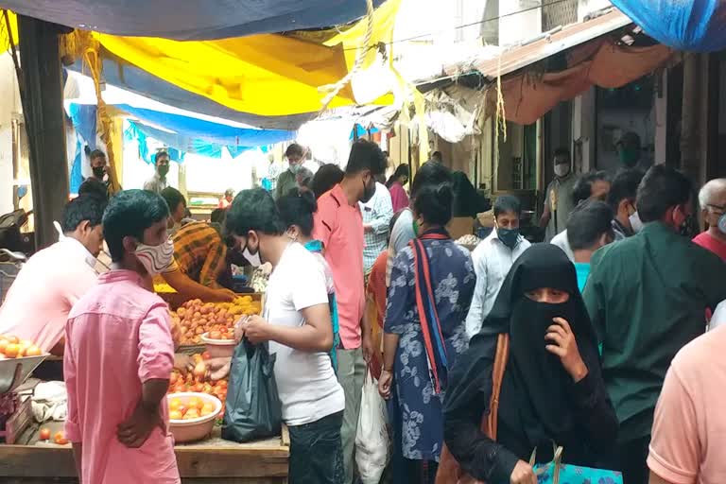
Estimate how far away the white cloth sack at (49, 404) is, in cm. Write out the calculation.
Endpoints: (47, 381), (47, 421)
True span ≈ 20.5 cm
Apparent span = 421 - 381 = 40 px
Focal length ≈ 770 px
Distance = focal length * true span / apparent span = 770 * 20.5 / 40 = 394.6 cm
